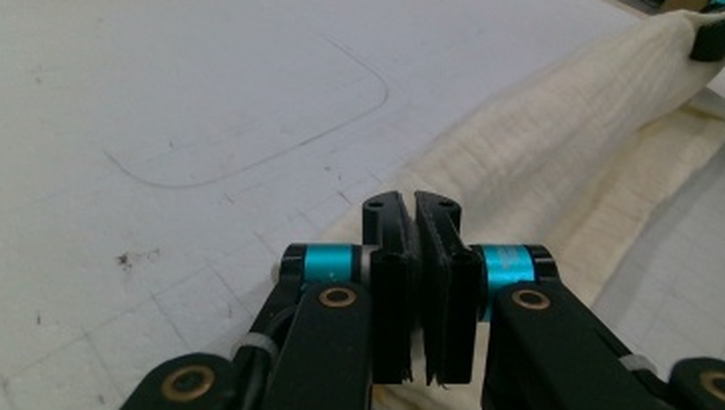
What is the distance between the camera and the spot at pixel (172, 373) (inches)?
Maybe 2.2 inches.
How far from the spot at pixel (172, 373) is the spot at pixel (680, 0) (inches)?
Roughly 127.4 inches in a straight line.
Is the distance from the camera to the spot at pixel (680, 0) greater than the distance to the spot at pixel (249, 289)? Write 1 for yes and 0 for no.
1
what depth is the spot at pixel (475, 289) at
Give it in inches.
The depth is 3.0 inches.
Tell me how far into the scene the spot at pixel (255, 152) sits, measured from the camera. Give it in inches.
Approximately 7.4 inches.
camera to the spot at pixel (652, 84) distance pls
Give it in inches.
I'd say 8.8 inches.
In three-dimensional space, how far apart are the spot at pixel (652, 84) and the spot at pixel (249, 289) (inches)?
8.9 inches or so.
